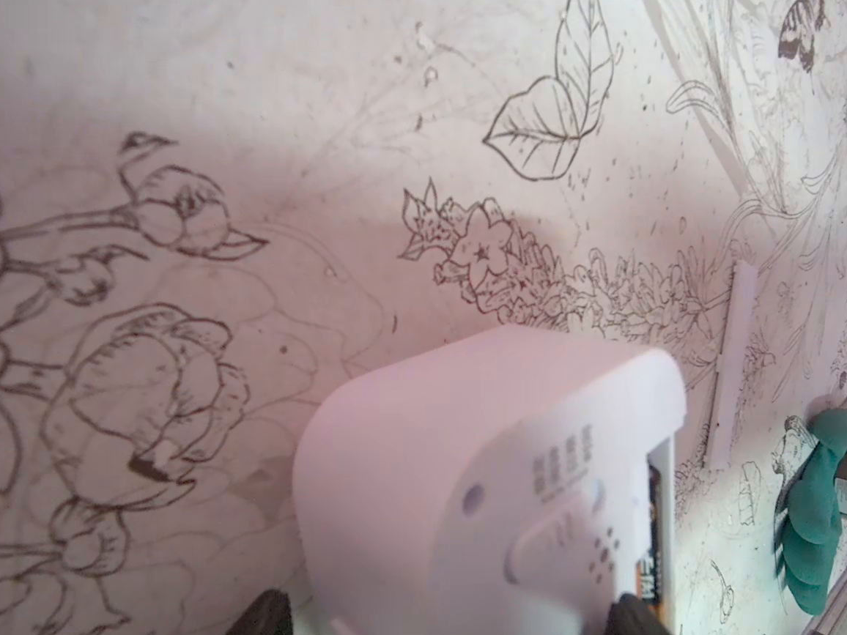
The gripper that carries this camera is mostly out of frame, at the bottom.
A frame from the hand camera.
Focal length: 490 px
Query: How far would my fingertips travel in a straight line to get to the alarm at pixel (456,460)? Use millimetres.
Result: Distance is 45 millimetres.
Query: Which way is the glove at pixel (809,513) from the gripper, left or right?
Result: Hmm, right.
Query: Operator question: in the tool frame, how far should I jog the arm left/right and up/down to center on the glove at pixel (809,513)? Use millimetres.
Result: Shift 241 millimetres right and 155 millimetres down.
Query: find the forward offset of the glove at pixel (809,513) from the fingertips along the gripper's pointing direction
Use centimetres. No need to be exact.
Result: Looks like 18 centimetres.
